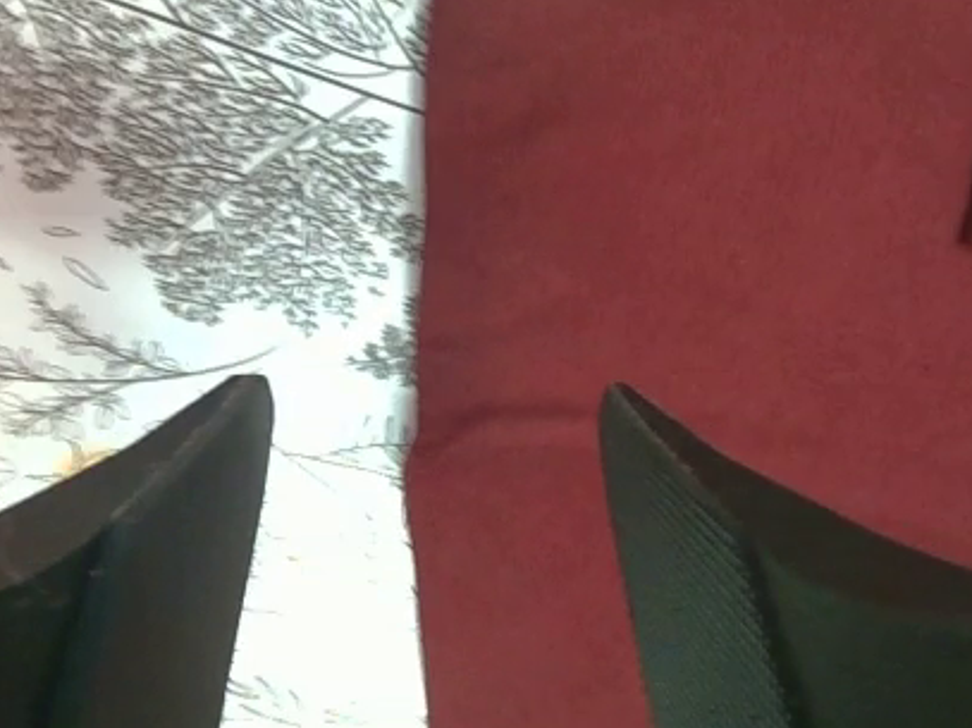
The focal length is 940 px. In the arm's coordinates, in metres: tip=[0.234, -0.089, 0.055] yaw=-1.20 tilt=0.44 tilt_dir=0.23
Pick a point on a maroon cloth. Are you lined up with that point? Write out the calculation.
Maroon cloth: at (774, 110)
Where the gripper would land: (415, 284)
Gap right in the picture ~ 0.067 m
Gap up in the picture ~ 0.036 m
Picture right, in the arm's axes = (cos(yaw), sin(yaw)) = (cos(-1.20), sin(-1.20)) = (0.362, -0.932)
Picture up, in the arm's axes = (-sin(yaw), cos(yaw)) = (0.932, 0.362)
Move = gap right * picture right + gap up * picture up = 0.067 * (0.362, -0.932) + 0.036 * (0.932, 0.362) = (0.058, -0.049) m
New position = tip + move = (0.234, -0.089) + (0.058, -0.049) = (0.292, -0.138) m
Length of the move = sqrt(0.058**2 + (-0.049)**2) = 0.076 m
Lined up (within 0.02 m)? 0.076 >= 0.02, so no
